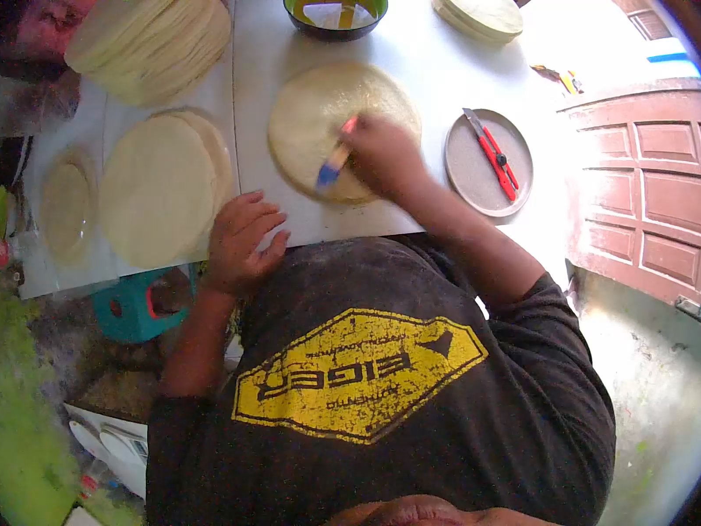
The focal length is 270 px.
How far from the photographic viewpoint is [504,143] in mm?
391

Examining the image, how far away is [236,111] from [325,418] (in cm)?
43.3

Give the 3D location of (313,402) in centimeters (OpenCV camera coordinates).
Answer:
(-3.0, 11.3, 19.6)

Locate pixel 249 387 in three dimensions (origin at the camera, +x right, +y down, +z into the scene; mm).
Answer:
(-90, 109, 208)

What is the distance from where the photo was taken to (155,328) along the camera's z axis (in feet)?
1.025

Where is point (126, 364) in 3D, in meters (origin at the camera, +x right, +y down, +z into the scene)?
(-0.384, 0.169, 0.317)

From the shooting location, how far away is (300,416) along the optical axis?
0.183 m

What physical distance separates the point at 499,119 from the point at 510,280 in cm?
31.7

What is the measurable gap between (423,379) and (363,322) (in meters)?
0.081

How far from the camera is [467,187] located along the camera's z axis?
403mm

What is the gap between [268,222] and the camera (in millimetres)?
309

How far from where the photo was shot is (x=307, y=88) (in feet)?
1.198

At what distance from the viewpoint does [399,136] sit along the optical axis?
294 millimetres

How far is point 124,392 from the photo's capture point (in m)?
0.324

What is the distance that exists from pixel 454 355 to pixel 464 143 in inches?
13.70

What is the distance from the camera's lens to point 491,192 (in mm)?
410

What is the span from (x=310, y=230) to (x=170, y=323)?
0.252m
